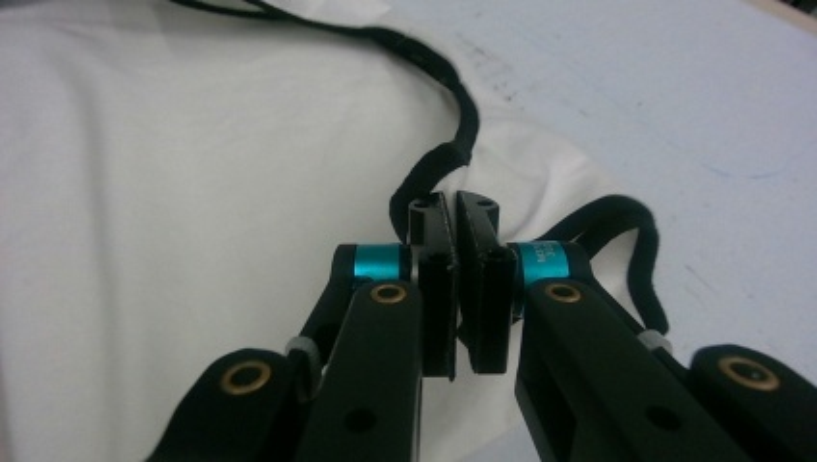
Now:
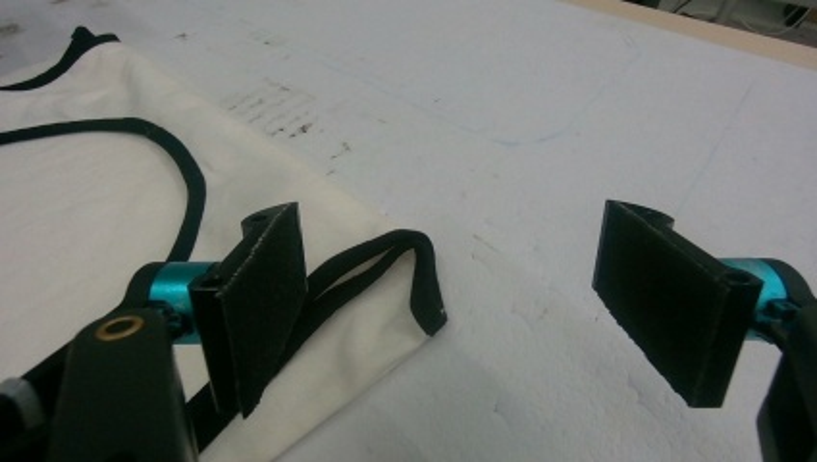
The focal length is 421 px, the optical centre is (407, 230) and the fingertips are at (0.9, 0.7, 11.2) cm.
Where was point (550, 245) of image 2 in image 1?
[767, 296]
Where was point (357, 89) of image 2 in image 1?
[555, 70]
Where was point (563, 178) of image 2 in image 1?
[779, 225]
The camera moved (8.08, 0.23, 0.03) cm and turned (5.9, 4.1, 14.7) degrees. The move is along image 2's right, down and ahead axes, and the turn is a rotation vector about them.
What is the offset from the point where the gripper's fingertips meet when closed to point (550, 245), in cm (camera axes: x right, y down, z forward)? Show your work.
In image 1: (767, 296)
Lens distortion: small
Corrected for the turn = (767, 296) rotated by (-5.9, -4.1, -14.7) degrees = (731, 249)
Shift in x = 731 - 550 = 181 px
Pixels from centre = 731 - 407 = 324 px
Depth = (focal length × move right - pixels from centre × move ahead) / shift = (421 × 8.08 - 324 × 0.03) / 181 = (3401.68 - 9.72) / 181 = 3391.96 / 181 = 18.7 cm
Right of the camera = (x - centre x) × depth / focal length = (550 - 407) × 18.7 / 421 = 6.4 cm
Down from the camera = (y - centre y) × depth / focal length = (245 - 230) × 18.7 / 421 = 0.7 cm
Offset = (right, down, depth) - fingertips = (6.4, 0.7, 18.7) - (0.9, 0.7, 11.2) = (5.5, 0.0, 7.5) cm
Is that point where the fingertips would close? no
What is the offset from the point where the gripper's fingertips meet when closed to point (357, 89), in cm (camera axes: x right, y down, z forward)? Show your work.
In image 1: (555, 70)
Lens distortion: small
Corrected for the turn = (555, 70) rotated by (-5.9, -4.1, -14.7) degrees = (480, 94)
Shift in x = 480 - 357 = 123 px
Pixels from centre = 480 - 407 = 73 px
Depth = (focal length × move right - pixels from centre × move ahead) / shift = (421 × 8.08 - 73 × 0.03) / 123 = (3401.68 - 2.19) / 123 = 3399.49 / 123 = 27.6 cm
Right of the camera = (x - centre x) × depth / focal length = (357 - 407) × 27.6 / 421 = -3.3 cm
Down from the camera = (y - centre y) × depth / focal length = (89 - 230) × 27.6 / 421 = -9.2 cm
Offset = (right, down, depth) - fingertips = (-3.3, -9.2, 27.6) - (0.9, 0.7, 11.2) = (-4.2, -9.9, 16.4) cm
Is that point where the fingertips would close? no
